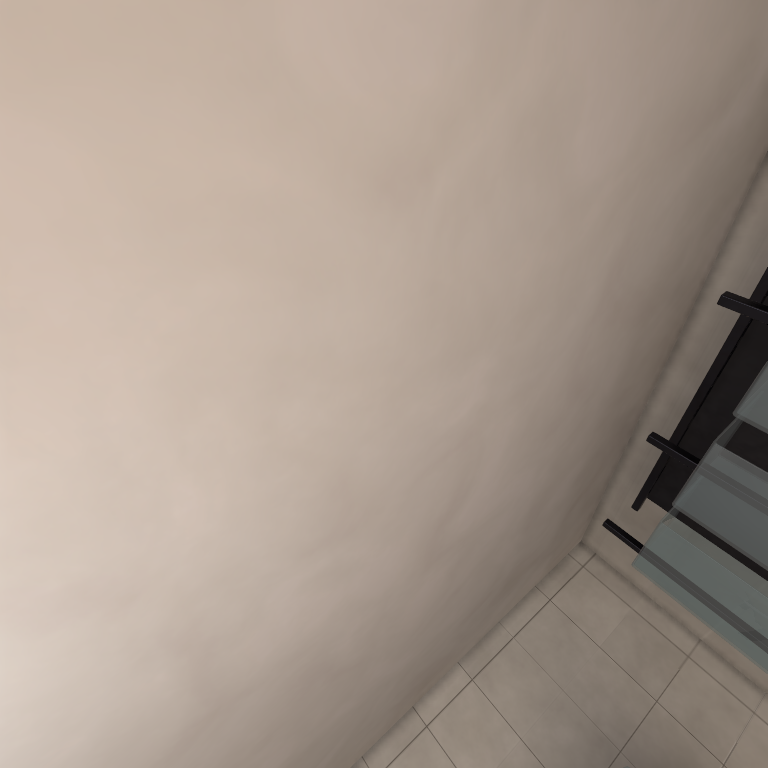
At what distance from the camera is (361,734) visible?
1873 mm

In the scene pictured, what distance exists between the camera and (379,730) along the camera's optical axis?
2039mm

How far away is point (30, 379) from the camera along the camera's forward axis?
418 millimetres

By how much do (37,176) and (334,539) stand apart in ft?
2.445

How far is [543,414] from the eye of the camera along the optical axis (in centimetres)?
127.8

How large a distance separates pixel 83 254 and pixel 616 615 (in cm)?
287.9

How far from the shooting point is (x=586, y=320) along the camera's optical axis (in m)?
1.128

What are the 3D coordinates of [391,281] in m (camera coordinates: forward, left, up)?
(0.640, -0.010, 0.140)

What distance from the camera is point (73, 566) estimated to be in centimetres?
55.4

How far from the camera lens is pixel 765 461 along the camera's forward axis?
1.540 m

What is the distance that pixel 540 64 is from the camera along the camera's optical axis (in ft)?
1.984

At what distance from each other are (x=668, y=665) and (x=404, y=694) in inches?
53.00

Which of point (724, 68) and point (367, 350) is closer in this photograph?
point (367, 350)

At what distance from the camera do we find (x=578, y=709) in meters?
2.179

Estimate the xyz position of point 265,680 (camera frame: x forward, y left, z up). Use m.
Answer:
(1.050, 0.266, -0.666)

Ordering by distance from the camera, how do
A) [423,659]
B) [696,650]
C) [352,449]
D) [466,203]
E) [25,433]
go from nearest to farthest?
[25,433]
[466,203]
[352,449]
[423,659]
[696,650]

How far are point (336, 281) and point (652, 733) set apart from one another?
260.7 centimetres

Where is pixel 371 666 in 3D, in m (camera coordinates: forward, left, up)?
(1.488, 0.040, -0.899)

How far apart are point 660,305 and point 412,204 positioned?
115.6 centimetres

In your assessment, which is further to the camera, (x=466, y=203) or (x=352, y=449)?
(x=352, y=449)

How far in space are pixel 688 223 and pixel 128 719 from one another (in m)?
1.628

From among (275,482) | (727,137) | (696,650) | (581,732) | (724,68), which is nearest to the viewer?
(275,482)

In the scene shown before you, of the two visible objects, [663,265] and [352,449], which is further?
[663,265]
